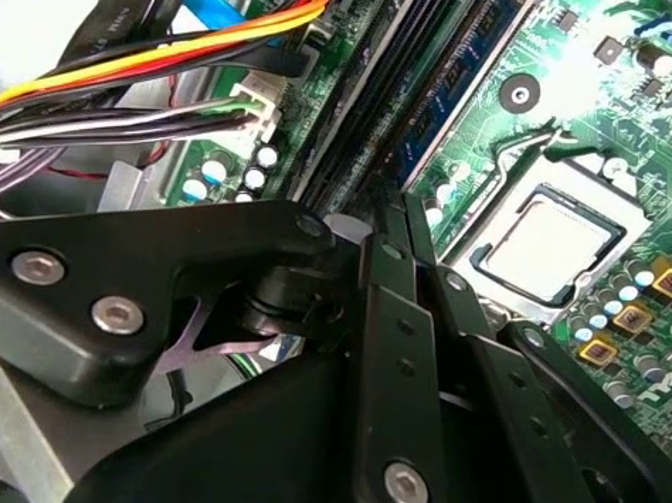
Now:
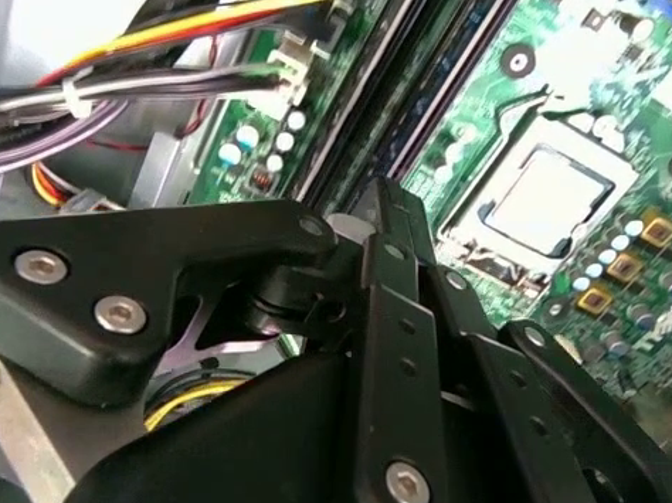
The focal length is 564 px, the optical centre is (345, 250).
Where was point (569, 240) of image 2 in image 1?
[572, 287]
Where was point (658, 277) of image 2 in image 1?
[669, 327]
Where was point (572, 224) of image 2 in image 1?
[575, 271]
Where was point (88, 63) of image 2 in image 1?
[16, 103]
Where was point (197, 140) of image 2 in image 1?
[162, 171]
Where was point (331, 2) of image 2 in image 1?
[303, 28]
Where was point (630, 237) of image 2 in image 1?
[639, 287]
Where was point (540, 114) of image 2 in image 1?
[544, 152]
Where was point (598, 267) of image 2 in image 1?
[603, 318]
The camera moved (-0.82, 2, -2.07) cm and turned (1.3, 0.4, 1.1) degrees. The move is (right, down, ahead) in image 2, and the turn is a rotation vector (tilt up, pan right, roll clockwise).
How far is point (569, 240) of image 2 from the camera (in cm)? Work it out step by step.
Same point in image 1: (572, 287)
Lens distortion: small
Corrected for the turn = (572, 287) rotated by (-1.3, -0.4, -1.1) degrees = (569, 295)
Shift in y = 295 − 240 = 55 px
Pixels from centre = 295 − 250 = 45 px
Depth = (focal length × move down − pixels from centre × move ahead) / shift = (564 × 2 − 45 × (-2.07)) / 55 = (1128 − (-93.15)) / 55 = 1221.15 / 55 = 22.2 cm
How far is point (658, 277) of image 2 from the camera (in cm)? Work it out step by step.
Same point in image 1: (669, 327)
Lens distortion: small
Corrected for the turn = (669, 327) rotated by (-1.3, -0.4, -1.1) degrees = (666, 334)
Shift in y = 334 − 277 = 57 px
Pixels from centre = 334 − 250 = 84 px
Depth = (focal length × move down − pixels from centre × move ahead) / shift = (564 × 2 − 84 × (-2.07)) / 57 = (1128 − (-173.88)) / 57 = 1301.88 / 57 = 22.8 cm
